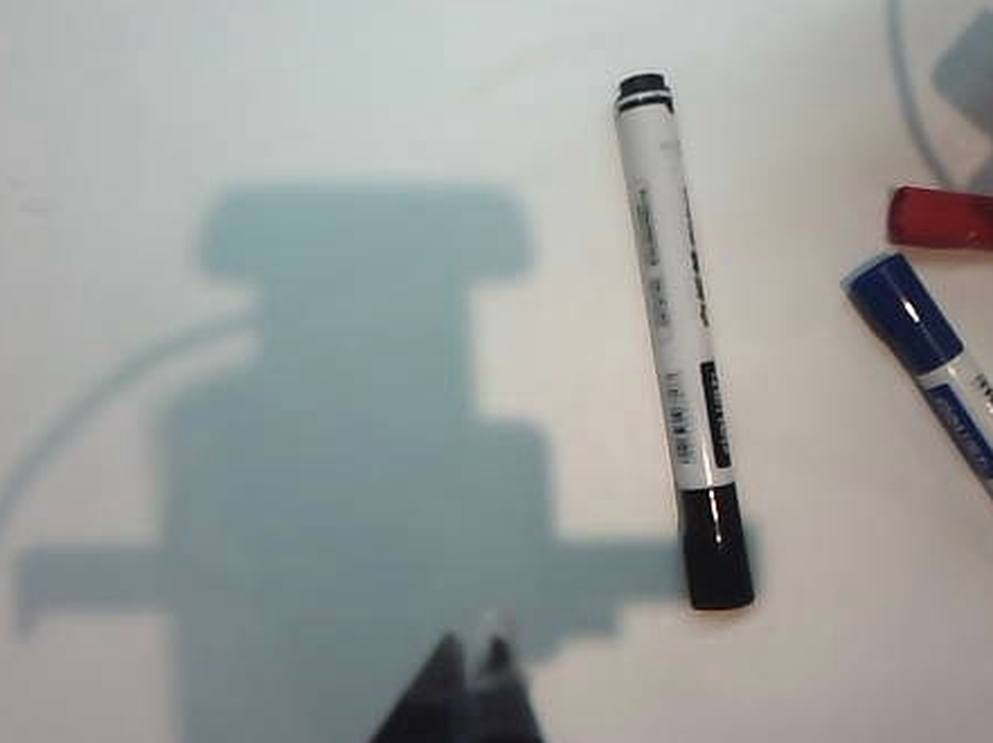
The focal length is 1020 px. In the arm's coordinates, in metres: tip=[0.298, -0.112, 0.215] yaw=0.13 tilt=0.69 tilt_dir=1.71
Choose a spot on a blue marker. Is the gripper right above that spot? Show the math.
Blue marker: at (883, 289)
Spot straight below the gripper: (539, 535)
Offset right in the picture ≈ 0.093 m
Offset up in the picture ≈ 0.068 m
Picture right, in the arm's axes = (cos(yaw), sin(yaw)) = (cos(0.13), sin(0.13)) = (0.992, 0.130)
Picture up, in the arm's axes = (-sin(yaw), cos(yaw)) = (-0.130, 0.992)
Move = offset right * picture right + offset up * picture up = 0.093 * (0.992, 0.130) + 0.068 * (-0.130, 0.992) = (0.083, 0.080) m
Goal = tip + move = (0.298, -0.112) + (0.083, 0.080) = (0.381, -0.032) m
Distance to move = sqrt(0.083^2 + 0.080^2) = 0.115 m
Lined up (within 0.02 m)? 0.115 >= 0.02, so no
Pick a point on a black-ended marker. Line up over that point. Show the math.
Black-ended marker: at (714, 548)
Spot straight below the gripper: (539, 535)
Offset right in the picture ≈ 0.046 m
Offset up in the picture ≈ -0.002 m
Picture right, in the arm's axes = (cos(yaw), sin(yaw)) = (cos(0.13), sin(0.13)) = (0.992, 0.130)
Picture up, in the arm's axes = (-sin(yaw), cos(yaw)) = (-0.130, 0.992)
Move = offset right * picture right + offset up * picture up = 0.046 * (0.992, 0.130) + (-0.002) * (-0.130, 0.992) = (0.046, 0.004) m
Goal = tip + move = (0.298, -0.112) + (0.046, 0.004) = (0.344, -0.108) m
Distance to move = sqrt(0.046^2 + 0.004^2) = 0.046 m
Lined up before the move (within 0.02 m)? 0.046 >= 0.02, so no
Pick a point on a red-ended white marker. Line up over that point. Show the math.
Red-ended white marker: at (924, 219)
Spot straight below the gripper: (539, 535)
Offset right in the picture ≈ 0.103 m
Offset up in the picture ≈ 0.086 m
Picture right, in the arm's axes = (cos(yaw), sin(yaw)) = (cos(0.13), sin(0.13)) = (0.992, 0.130)
Picture up, in the arm's axes = (-sin(yaw), cos(yaw)) = (-0.130, 0.992)
Move = offset right * picture right + offset up * picture up = 0.103 * (0.992, 0.130) + 0.086 * (-0.130, 0.992) = (0.091, 0.099) m
Goal = tip + move = (0.298, -0.112) + (0.091, 0.099) = (0.389, -0.013) m
Distance to move = sqrt(0.091^2 + 0.099^2) = 0.134 m
Lined up before the move (within 0.02 m)? 0.134 >= 0.02, so no
